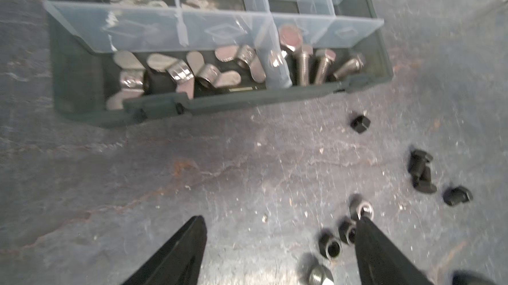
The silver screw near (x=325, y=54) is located 18.8 centimeters from the end effector's fingertips.
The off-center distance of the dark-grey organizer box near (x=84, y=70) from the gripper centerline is 14.6 centimeters left.
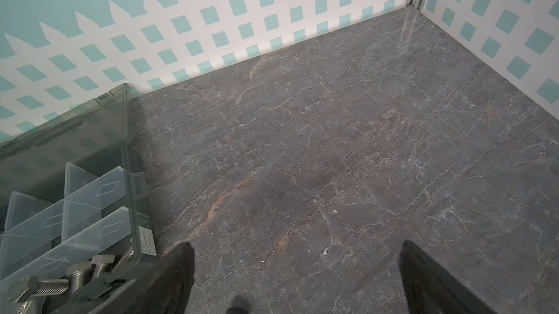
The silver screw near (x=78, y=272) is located 34.1 centimeters from the end effector's fingertips.
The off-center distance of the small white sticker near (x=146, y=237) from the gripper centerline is 18.7 centimeters left.
